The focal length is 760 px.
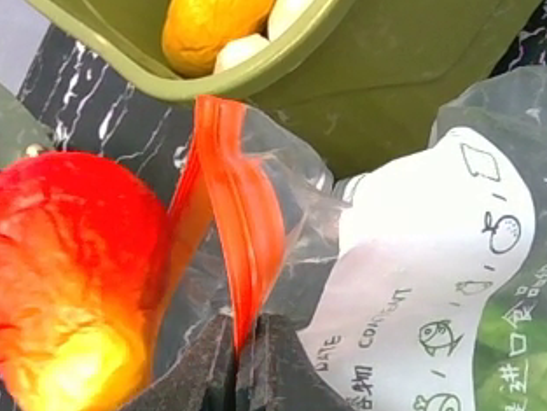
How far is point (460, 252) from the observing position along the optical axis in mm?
164

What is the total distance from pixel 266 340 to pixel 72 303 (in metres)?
0.07

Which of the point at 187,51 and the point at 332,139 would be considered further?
the point at 187,51

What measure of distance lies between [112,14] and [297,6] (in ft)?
0.42

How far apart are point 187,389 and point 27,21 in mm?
726

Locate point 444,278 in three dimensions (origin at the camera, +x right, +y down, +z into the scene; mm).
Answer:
(37, 16, 164)

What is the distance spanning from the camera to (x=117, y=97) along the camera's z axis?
2.080 feet

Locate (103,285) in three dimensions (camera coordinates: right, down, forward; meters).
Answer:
(-0.039, 0.019, 0.176)

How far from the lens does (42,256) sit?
17.5cm

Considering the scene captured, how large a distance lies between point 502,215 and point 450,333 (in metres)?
0.03

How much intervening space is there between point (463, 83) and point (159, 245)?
0.815 ft

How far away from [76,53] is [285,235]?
0.60m

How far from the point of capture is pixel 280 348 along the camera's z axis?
122 mm

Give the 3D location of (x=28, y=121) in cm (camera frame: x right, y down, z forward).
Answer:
(-19.5, -6.6, 60.9)

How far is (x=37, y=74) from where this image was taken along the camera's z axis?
2.354 feet

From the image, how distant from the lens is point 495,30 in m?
0.38

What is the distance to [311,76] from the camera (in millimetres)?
320

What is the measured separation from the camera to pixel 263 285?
0.13 m

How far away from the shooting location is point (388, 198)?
163 mm

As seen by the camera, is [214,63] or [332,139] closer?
[332,139]
